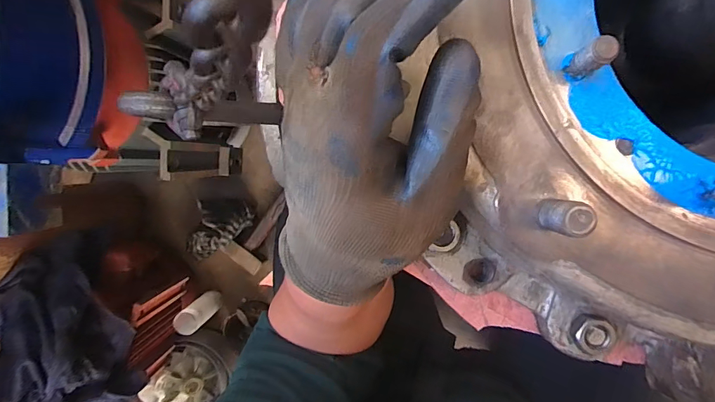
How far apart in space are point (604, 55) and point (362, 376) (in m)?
0.330

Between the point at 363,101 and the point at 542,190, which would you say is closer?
the point at 363,101

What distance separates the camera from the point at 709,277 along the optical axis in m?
0.201

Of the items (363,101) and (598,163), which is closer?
(363,101)

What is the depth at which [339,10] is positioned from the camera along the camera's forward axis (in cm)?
15.7

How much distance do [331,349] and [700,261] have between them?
264 millimetres

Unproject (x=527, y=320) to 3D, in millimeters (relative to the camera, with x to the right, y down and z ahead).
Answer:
(125, 88, 302)

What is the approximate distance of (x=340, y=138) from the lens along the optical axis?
0.157 m

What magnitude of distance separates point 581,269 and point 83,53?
462 millimetres

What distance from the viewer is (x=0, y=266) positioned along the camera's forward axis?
1.950 ft

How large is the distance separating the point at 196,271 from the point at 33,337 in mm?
351

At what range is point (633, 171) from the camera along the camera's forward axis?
201mm

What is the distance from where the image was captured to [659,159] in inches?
7.91

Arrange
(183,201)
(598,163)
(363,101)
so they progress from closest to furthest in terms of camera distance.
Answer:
(363,101) < (598,163) < (183,201)

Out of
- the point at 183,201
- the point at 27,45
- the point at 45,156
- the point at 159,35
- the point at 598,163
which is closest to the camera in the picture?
the point at 598,163

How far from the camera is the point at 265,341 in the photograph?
0.385 metres

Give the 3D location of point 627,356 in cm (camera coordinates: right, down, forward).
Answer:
(19.5, 11.3, 29.7)

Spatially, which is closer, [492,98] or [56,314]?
[492,98]

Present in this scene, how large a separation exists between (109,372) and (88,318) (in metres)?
0.090

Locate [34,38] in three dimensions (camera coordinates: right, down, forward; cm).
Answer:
(-27.1, -13.6, 34.4)

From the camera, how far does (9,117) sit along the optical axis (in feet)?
1.126

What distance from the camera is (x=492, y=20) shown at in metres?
0.205
